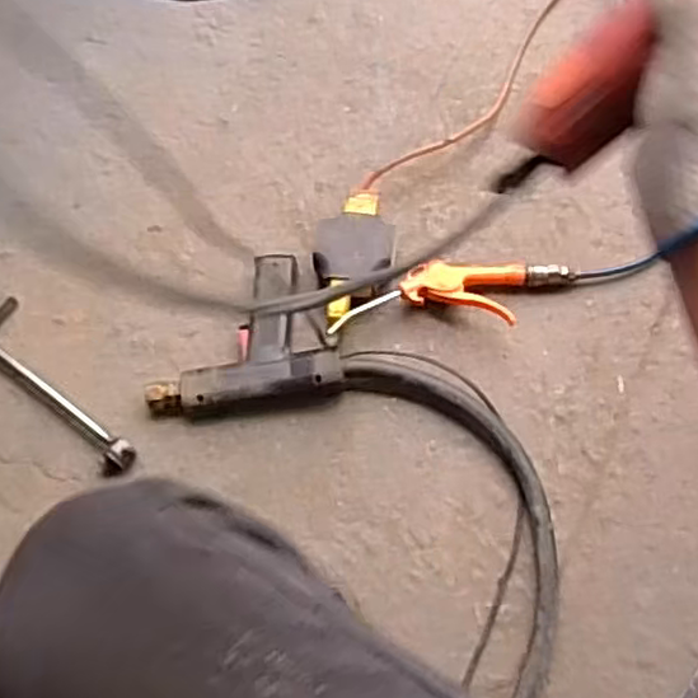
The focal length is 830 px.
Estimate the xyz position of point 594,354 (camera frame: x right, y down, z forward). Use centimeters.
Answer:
(27.1, 0.5, 87.8)

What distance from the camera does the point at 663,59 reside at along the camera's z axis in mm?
366

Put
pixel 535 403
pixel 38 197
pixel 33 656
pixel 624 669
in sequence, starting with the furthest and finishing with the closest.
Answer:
pixel 38 197 → pixel 535 403 → pixel 624 669 → pixel 33 656

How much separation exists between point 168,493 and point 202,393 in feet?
1.612

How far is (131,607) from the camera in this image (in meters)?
0.333

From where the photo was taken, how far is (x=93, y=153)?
101.9 centimetres

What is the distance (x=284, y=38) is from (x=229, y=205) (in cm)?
25.9

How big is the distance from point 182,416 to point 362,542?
0.739ft

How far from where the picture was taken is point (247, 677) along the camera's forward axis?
336 millimetres

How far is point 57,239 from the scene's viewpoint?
98.4 centimetres

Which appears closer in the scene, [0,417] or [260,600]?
[260,600]

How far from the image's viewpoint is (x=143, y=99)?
3.441 ft

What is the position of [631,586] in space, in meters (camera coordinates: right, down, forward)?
(0.277, 0.229, 0.792)

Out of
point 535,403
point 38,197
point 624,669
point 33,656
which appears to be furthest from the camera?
point 38,197

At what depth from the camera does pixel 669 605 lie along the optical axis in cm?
78.3

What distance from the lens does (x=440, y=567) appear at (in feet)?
2.674

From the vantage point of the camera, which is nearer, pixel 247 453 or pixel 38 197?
pixel 247 453

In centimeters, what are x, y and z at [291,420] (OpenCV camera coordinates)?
(-5.4, 7.1, 87.7)

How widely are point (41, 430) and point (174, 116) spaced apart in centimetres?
40.5

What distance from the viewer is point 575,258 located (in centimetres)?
91.7

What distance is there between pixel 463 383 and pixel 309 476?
0.184 m

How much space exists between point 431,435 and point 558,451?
0.132 metres

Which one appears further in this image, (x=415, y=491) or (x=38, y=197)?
(x=38, y=197)
